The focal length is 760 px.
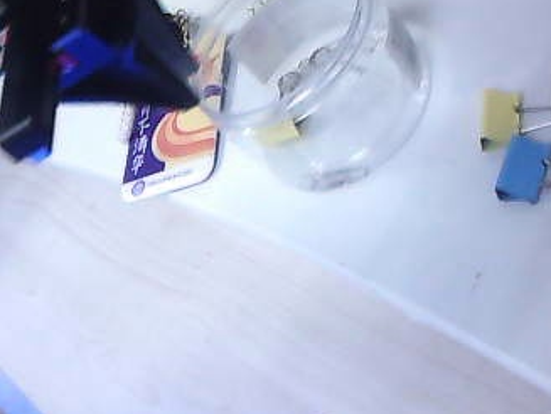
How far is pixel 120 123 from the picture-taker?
1.625 feet

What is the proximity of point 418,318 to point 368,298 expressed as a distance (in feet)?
0.270

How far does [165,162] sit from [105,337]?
132mm

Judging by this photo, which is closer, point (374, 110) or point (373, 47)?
point (373, 47)

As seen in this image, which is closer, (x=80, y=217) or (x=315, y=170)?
(x=315, y=170)

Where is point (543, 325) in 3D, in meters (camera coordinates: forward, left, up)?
(0.287, -0.097, -0.042)

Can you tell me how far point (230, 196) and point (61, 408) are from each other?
19.4 centimetres

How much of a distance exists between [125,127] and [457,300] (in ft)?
0.860

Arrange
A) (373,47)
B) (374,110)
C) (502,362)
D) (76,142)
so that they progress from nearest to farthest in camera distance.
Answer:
1. (502,362)
2. (373,47)
3. (374,110)
4. (76,142)

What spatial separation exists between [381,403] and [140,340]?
0.174 metres

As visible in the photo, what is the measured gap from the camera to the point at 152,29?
30.9cm

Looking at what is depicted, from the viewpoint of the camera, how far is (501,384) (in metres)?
0.347

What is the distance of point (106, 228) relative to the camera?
1.830 ft

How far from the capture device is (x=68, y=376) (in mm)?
509

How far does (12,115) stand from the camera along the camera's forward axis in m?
0.239

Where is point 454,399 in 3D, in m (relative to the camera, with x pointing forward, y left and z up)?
(0.356, -0.080, -0.086)

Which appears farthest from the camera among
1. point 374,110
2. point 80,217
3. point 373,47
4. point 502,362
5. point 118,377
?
point 80,217

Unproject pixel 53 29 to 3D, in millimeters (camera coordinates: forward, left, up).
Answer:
(257, 77, 61)

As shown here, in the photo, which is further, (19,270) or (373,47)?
(19,270)

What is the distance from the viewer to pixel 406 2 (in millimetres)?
405

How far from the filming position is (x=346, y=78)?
346 millimetres

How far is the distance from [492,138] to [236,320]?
0.192 metres

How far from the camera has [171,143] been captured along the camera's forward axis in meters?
0.454
